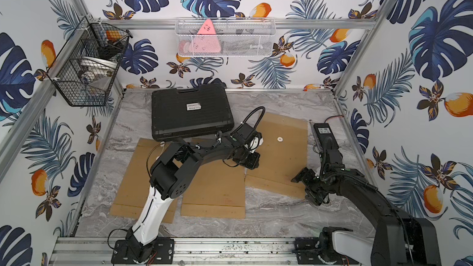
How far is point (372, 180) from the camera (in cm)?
97.0
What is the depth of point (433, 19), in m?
0.71
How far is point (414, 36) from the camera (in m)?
0.78
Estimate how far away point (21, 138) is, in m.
0.60
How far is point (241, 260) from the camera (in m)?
0.75
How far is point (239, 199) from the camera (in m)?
0.87
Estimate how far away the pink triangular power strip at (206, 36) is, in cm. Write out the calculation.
Edges: (206, 19), (206, 52)
Physical size ≈ 13.0 cm
Apparent size = 52 − 19 = 33 px
Focal length ≈ 230 px
Depth = focal length × physical size ÷ apparent size = 230 × 13.0 ÷ 33 = 90.6 cm
